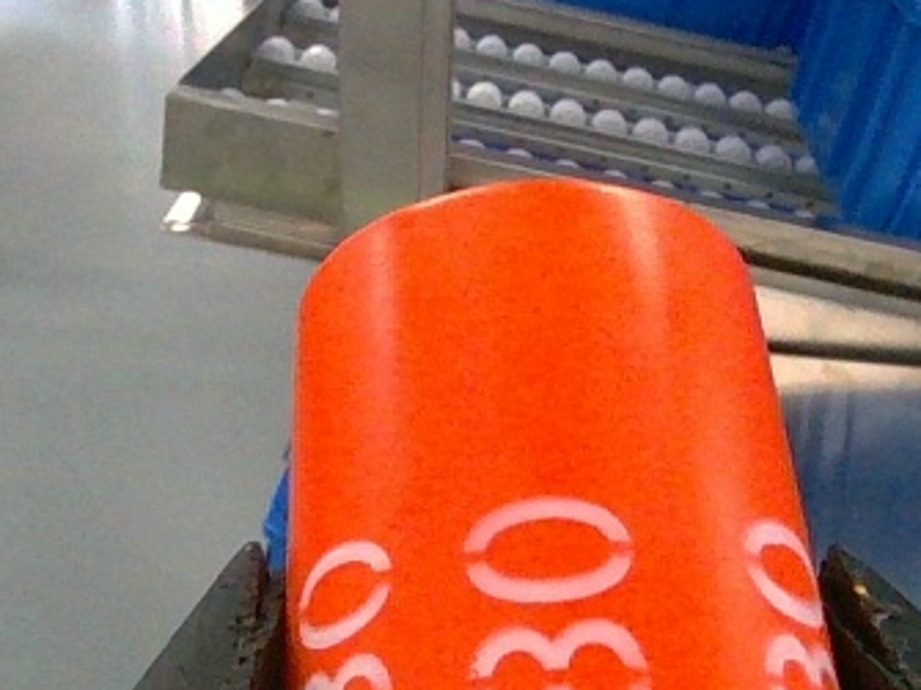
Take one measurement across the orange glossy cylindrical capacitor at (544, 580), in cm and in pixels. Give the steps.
Physical size: about 4.0 cm
Edge pixels: (287, 580), (812, 580)
Apparent size = 812 - 287 = 525 px
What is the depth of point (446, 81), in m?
0.665
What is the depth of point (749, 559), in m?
0.080
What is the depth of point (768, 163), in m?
0.943
